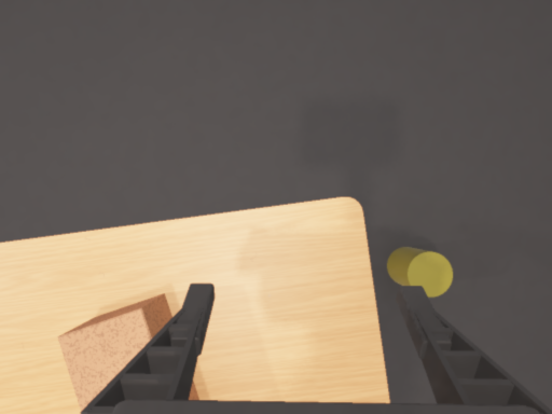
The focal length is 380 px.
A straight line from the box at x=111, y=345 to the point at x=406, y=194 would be 213 millimetres long.
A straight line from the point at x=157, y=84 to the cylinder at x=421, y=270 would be 216 millimetres long.
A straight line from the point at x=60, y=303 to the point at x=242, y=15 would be 241 millimetres long.
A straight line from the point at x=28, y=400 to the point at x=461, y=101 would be 369 millimetres long.
